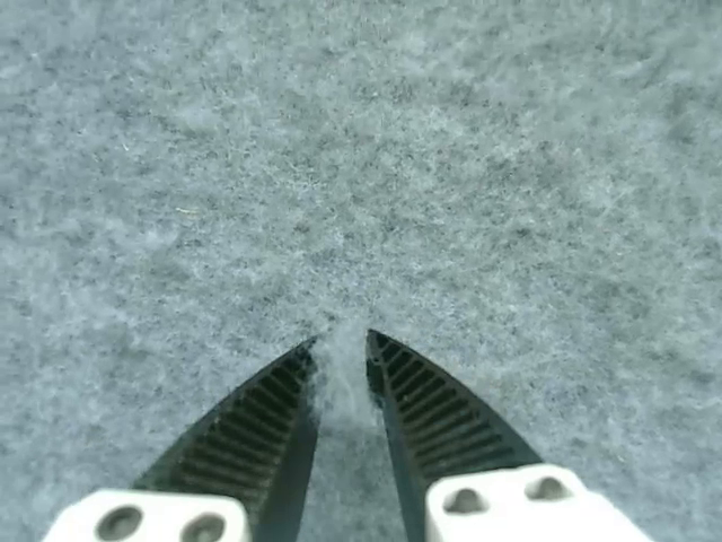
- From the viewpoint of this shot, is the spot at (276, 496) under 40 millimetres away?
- No
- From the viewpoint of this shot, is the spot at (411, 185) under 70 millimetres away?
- No
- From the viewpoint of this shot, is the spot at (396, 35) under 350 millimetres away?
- Yes
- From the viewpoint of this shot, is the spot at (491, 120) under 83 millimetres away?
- No
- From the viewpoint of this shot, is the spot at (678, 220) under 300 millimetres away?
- Yes
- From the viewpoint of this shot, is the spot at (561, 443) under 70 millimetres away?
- No
